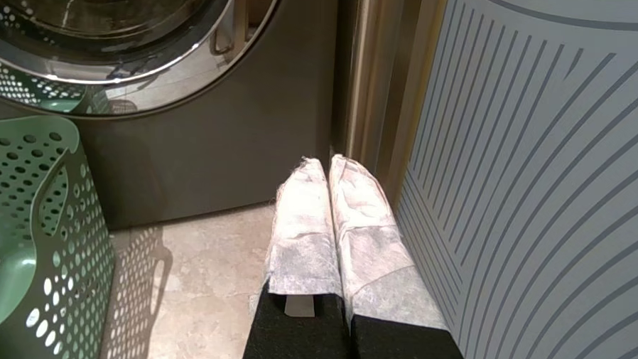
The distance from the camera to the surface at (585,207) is 23 centimetres.
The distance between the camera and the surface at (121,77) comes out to 65 centimetres.
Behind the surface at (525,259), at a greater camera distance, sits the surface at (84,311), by 38 centimetres.
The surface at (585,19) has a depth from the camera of 21 centimetres.
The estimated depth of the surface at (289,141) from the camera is 84 centimetres.
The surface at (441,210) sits 38 centimetres from the camera.
